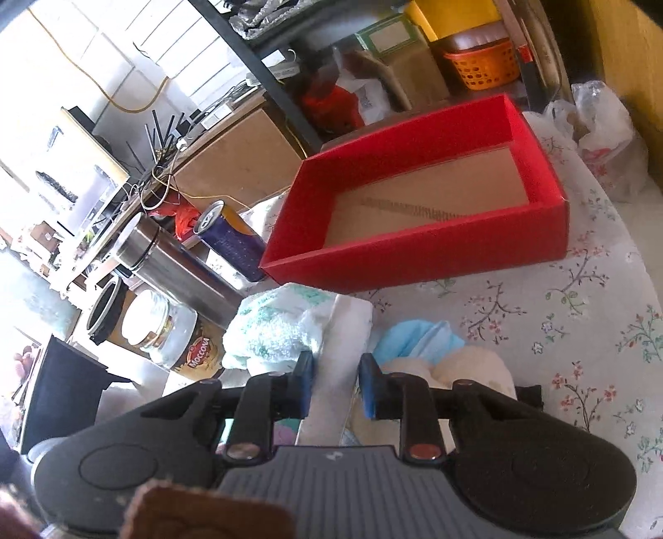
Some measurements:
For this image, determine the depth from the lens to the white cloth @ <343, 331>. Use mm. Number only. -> 131
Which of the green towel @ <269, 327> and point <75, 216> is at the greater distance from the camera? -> point <75, 216>
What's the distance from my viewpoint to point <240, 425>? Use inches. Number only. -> 2.5
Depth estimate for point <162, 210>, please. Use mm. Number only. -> 924
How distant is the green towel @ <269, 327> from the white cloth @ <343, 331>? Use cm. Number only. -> 4.2
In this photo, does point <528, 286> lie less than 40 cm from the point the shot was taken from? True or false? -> True
